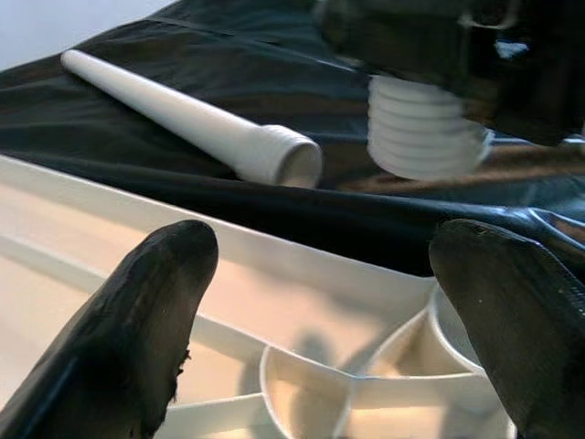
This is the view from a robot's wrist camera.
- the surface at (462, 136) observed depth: 12.2 centimetres.
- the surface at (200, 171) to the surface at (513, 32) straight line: 18.8 centimetres.
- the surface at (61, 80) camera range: 35.7 centimetres.
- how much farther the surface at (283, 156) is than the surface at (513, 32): 11.3 centimetres.
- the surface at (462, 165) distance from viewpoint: 13.0 centimetres.
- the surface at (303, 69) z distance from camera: 34.2 centimetres.
